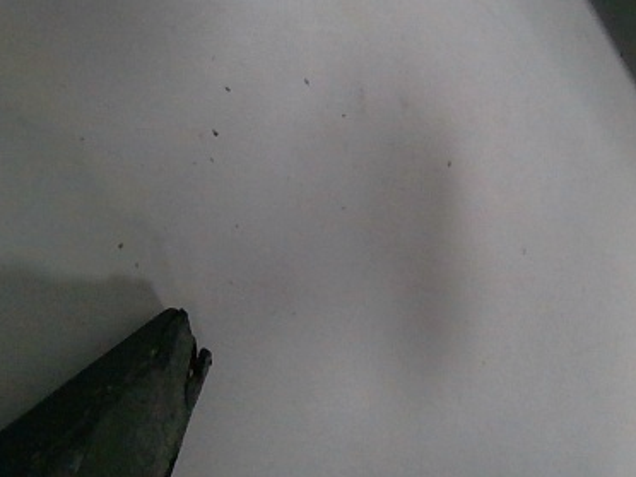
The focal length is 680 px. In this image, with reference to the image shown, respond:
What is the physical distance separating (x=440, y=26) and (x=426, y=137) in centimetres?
2.7

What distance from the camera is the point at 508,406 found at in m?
0.186

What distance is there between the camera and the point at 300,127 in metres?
0.124

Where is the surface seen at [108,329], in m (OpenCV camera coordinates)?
(-0.029, 0.012, 0.098)

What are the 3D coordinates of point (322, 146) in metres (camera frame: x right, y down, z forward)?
(0.001, -0.017, 0.128)

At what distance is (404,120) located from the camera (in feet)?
0.483

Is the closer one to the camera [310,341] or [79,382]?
[79,382]

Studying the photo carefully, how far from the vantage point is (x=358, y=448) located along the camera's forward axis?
0.451ft

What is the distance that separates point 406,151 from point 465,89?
3.1 centimetres

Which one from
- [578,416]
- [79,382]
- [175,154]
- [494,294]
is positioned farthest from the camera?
[578,416]

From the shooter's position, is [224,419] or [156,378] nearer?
[156,378]

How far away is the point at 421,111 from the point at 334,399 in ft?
0.215

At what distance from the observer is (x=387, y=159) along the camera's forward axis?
0.143 metres

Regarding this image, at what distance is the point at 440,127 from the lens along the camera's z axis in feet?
0.517

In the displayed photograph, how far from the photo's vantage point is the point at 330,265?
13.1 centimetres

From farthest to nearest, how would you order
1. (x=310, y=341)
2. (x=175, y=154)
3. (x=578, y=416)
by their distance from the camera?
1. (x=578, y=416)
2. (x=310, y=341)
3. (x=175, y=154)

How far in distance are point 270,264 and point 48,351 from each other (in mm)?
39

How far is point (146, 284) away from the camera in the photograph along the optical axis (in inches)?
4.03

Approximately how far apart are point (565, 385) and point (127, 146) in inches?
6.57

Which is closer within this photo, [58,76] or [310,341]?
[58,76]

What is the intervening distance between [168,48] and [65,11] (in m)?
0.016

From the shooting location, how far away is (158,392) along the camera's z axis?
0.089m

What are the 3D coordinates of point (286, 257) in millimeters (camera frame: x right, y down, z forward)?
(-5, 3, 122)
